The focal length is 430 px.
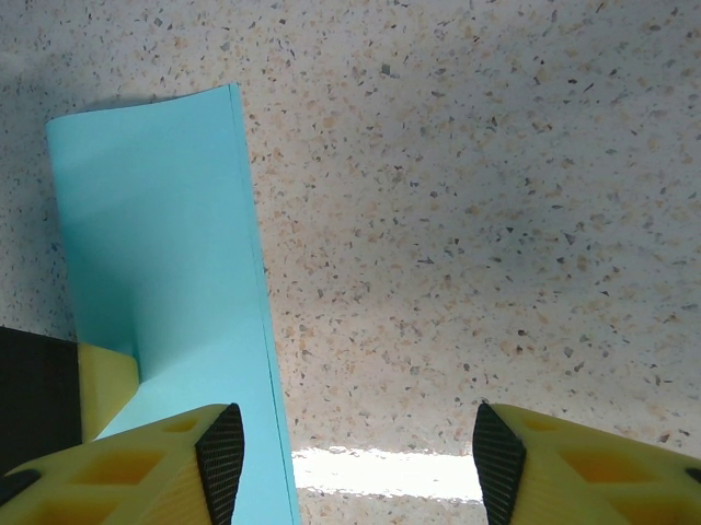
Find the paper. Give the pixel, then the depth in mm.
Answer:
(165,242), 191 mm

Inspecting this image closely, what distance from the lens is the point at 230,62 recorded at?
0.174 meters

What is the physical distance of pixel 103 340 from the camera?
20.8 cm

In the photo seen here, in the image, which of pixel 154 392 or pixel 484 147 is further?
pixel 154 392

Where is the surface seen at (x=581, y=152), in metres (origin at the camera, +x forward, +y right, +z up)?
(0.128, 0.069, 0.034)

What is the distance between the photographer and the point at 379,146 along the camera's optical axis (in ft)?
0.497

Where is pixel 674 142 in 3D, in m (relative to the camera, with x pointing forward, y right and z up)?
(0.119, 0.090, 0.035)

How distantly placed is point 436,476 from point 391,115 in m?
0.127

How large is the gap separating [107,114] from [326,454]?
184 millimetres

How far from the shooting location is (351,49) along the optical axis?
15.4cm

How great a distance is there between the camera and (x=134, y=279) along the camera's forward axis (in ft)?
0.653

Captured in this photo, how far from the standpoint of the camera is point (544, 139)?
0.431 ft

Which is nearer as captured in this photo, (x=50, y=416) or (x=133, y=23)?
(x=50, y=416)

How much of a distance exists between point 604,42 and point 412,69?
0.189ft

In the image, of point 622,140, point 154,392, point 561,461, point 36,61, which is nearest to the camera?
point 561,461

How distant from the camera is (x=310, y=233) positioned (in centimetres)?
16.3

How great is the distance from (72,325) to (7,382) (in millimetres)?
95

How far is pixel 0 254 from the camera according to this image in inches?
9.35
